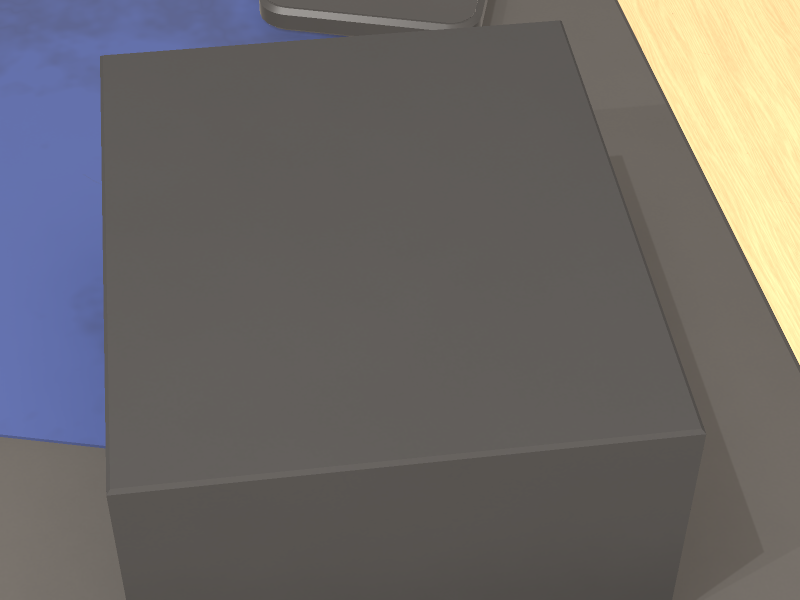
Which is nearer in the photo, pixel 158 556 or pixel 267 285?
pixel 158 556

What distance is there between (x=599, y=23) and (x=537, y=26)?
0.365 feet

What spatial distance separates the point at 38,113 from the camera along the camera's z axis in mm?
476

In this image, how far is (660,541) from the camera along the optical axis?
0.336m

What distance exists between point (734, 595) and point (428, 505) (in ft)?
0.275

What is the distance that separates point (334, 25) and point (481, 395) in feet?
0.688

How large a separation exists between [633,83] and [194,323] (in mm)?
203

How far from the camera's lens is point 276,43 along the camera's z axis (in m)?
0.399

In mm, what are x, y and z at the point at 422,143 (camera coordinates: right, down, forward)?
(5, -35, 373)

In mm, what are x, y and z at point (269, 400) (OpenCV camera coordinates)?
(-25, 19, 318)

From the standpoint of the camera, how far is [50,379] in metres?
0.403

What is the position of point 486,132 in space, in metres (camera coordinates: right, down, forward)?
(0.020, -0.038, 0.375)

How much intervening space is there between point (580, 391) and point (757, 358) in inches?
4.16

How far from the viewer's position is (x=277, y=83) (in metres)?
0.388

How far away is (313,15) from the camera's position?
49.9 centimetres

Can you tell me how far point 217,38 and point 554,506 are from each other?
9.12 inches

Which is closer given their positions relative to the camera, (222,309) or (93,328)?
(222,309)

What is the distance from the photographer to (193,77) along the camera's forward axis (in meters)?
0.389

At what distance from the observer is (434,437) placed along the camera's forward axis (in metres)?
0.311

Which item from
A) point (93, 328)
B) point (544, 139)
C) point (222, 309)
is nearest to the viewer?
point (222, 309)

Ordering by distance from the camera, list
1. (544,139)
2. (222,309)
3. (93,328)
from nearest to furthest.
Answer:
(222,309)
(544,139)
(93,328)

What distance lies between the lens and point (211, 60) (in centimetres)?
39.4
